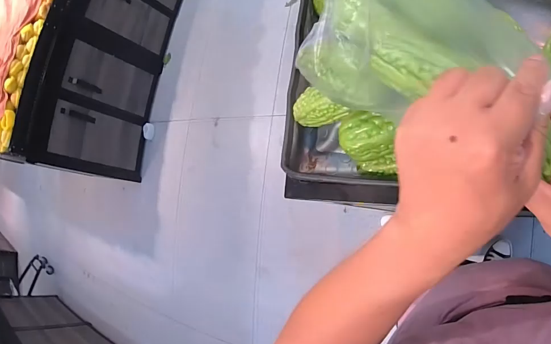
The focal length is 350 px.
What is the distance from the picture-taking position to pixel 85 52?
1.711 m

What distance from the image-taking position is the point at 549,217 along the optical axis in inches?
8.05

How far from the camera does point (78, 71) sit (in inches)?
66.56

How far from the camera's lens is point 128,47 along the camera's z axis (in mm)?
1964

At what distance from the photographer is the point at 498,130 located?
5.50 inches

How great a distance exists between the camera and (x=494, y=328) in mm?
242

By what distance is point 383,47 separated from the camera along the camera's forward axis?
276mm

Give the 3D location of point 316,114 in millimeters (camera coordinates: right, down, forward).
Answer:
(56, -80, 481)

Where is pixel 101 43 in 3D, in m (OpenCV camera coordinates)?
(-1.080, -0.735, 1.813)

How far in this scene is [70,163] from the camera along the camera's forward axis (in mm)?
1724

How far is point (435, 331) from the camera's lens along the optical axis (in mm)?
280

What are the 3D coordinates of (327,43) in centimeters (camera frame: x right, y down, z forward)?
(5.5, -14.5, 37.1)
